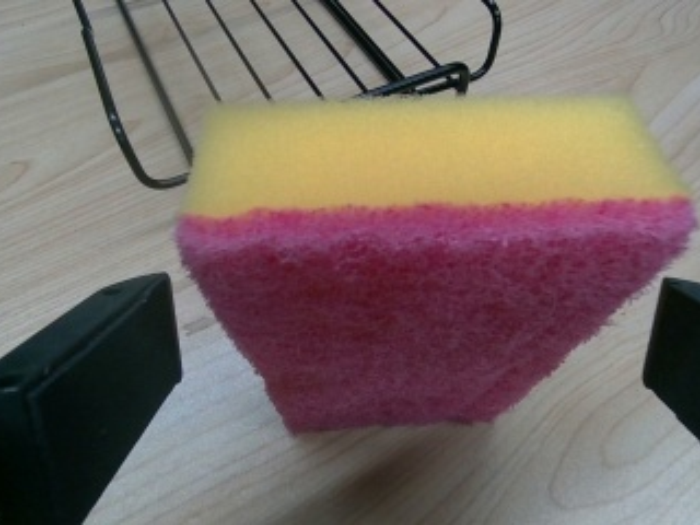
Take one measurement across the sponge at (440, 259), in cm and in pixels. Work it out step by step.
Actual size ≈ 6.5 cm
Opposite edges: (191, 274), (685, 245)
Size in the image = sqrt((685 - 191)^2 + (274 - 245)^2) = 495 px
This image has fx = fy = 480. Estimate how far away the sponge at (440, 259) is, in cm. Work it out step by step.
Depth = focal length * actual size / size in the image = 480 * 6.5 / 495 = 6.3 cm
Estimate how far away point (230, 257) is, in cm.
6.0
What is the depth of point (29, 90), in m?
0.232
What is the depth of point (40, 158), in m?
0.210
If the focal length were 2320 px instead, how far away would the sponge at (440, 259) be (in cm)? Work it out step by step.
Depth = focal length * actual size / size in the image = 2320 * 6.5 / 495 = 30.5 cm
